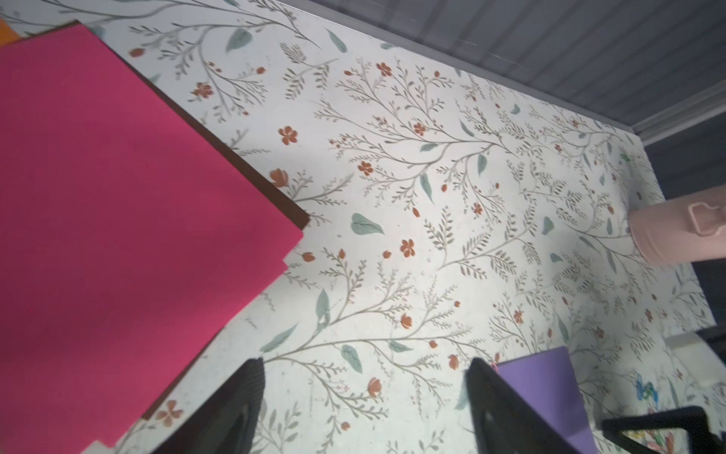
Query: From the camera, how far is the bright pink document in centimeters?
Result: 16.1 cm
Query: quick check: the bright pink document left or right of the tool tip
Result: Left
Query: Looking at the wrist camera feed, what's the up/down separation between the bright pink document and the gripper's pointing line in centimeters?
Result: Up: 0.7 cm
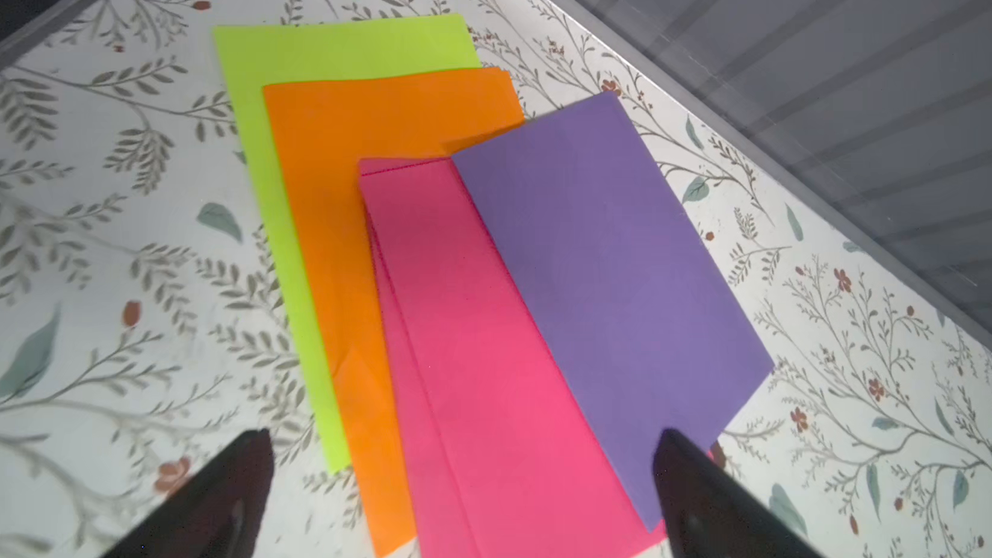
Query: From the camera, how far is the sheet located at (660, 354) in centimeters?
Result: 24.7 cm
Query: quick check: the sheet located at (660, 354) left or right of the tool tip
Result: Right
